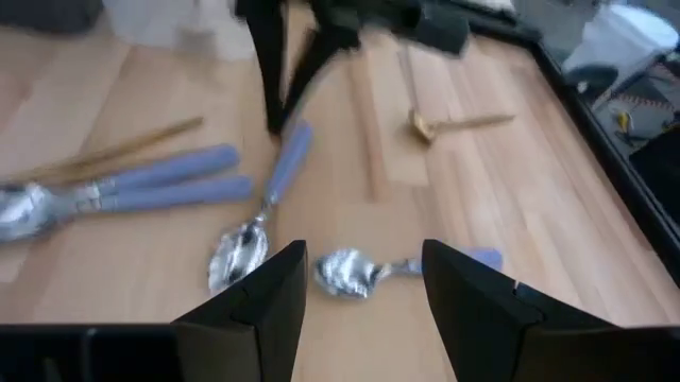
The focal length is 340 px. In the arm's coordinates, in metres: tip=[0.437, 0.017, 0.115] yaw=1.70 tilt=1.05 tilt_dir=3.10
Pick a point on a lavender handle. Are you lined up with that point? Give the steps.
Lavender handle: pixel (230, 189)
Where the gripper would land, going straight down: (297, 347)
Error right in the picture: about -0.058 m
Error up in the picture: about 0.100 m
Picture right, in the arm's axes = (cos(yaw), sin(yaw)) = (cos(1.70), sin(1.70)) = (-0.129, 0.992)
Picture up, in the arm's axes = (-sin(yaw), cos(yaw)) = (-0.992, -0.129)
Move = error right * picture right + error up * picture up = -0.058 * (-0.129, 0.992) + 0.100 * (-0.992, -0.129) = (-0.092, -0.070) m
Goal = tip + move = (0.437, 0.017) + (-0.092, -0.070) = (0.345, -0.053) m
Length of the move = sqrt((-0.092)^2 + (-0.070)^2) = 0.116 m
Lined up (within 0.02 m)? 0.116 >= 0.02, so no
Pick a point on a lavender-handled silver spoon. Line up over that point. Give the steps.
Lavender-handled silver spoon: pixel (347, 275)
Where the gripper would land, going straight down: (297, 347)
Error right in the picture: about 0.028 m
Error up in the picture: about 0.045 m
Picture right, in the arm's axes = (cos(yaw), sin(yaw)) = (cos(1.70), sin(1.70)) = (-0.129, 0.992)
Picture up, in the arm's axes = (-sin(yaw), cos(yaw)) = (-0.992, -0.129)
Move = error right * picture right + error up * picture up = 0.028 * (-0.129, 0.992) + 0.045 * (-0.992, -0.129) = (-0.048, 0.022) m
Goal = tip + move = (0.437, 0.017) + (-0.048, 0.022) = (0.389, 0.039) m
Length of the move = sqrt((-0.048)^2 + 0.022^2) = 0.053 m
Lined up to begin with (within 0.02 m)? 0.053 >= 0.02, so no
